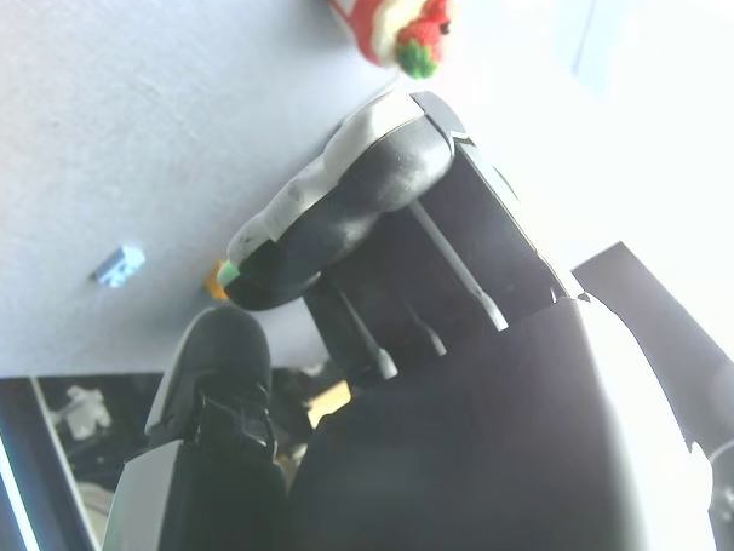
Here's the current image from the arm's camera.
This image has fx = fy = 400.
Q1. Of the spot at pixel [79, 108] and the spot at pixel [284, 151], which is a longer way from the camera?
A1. spot at pixel [284, 151]

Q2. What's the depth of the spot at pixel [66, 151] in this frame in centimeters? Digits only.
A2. 21.7

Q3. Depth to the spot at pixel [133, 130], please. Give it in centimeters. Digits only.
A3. 22.7

